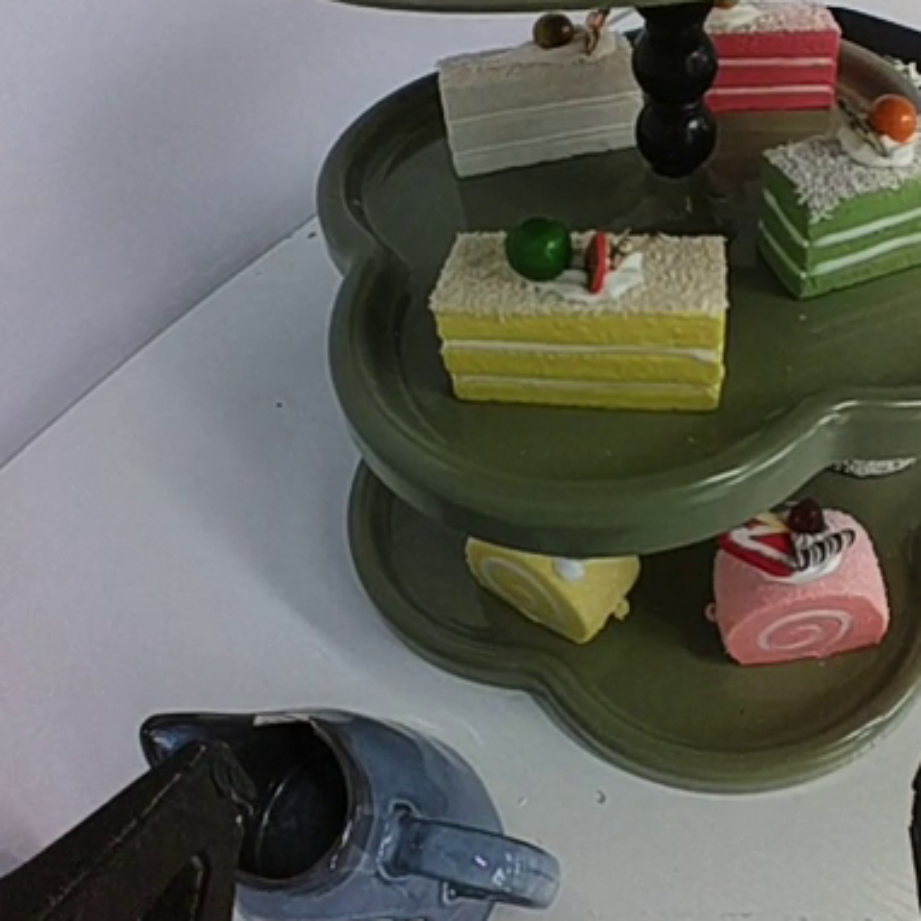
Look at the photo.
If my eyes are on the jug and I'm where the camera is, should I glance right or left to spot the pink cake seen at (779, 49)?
right
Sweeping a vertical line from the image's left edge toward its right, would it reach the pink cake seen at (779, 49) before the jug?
no
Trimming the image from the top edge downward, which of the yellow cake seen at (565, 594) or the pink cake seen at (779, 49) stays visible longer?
the yellow cake
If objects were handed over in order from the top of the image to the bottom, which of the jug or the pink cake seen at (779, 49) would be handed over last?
the jug
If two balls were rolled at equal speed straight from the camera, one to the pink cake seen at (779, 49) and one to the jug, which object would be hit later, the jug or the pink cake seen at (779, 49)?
the pink cake
